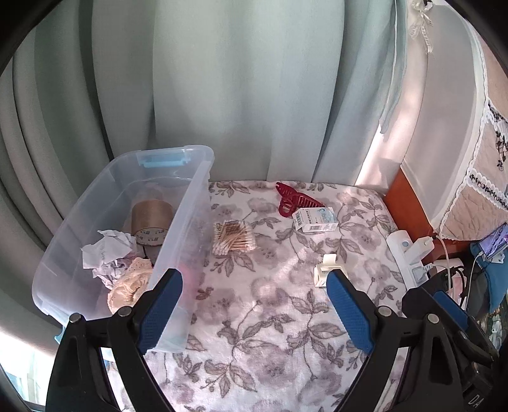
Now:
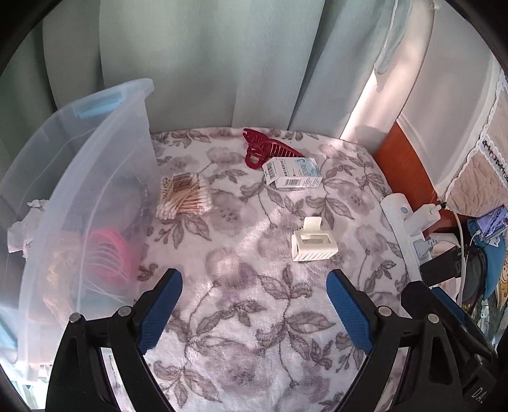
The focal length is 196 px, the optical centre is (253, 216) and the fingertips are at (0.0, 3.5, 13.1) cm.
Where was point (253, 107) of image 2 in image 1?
[285, 165]
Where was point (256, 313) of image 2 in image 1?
[287, 323]
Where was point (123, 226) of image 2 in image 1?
[185, 258]
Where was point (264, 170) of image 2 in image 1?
[294, 218]
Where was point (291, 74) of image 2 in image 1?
[313, 138]
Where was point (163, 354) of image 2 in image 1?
[214, 354]
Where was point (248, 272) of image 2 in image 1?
[282, 294]
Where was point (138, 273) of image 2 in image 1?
[197, 294]
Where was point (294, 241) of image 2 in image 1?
[316, 272]
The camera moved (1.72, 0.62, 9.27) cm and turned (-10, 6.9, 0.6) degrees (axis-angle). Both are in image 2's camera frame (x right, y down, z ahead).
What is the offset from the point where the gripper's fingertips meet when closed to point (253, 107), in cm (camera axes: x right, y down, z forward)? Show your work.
In image 1: (285, 165)
Lens distortion: too large to triangulate
Depth by eye ~ 28.5 cm
Right of the camera ~ 0.1 cm
Down from the camera ~ -17.9 cm
Offset = (right, down, depth) - fingertips = (0.1, -17.9, 28.5) - (0.0, 3.5, 13.1) = (0.1, -21.4, 15.4) cm
If I closed now, would that point be between the fingertips? no
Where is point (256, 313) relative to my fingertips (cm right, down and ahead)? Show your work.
In image 1: (287, 323)
Lens distortion: too large to triangulate
Depth by eye ~ 20.0 cm
Right of the camera ~ 0.4 cm
Down from the camera ~ 10.9 cm
Offset = (right, down, depth) - fingertips = (0.4, 10.9, 20.0) - (0.0, 3.5, 13.1) = (0.4, 7.4, 6.9) cm
If I closed now, would that point be between the fingertips? no
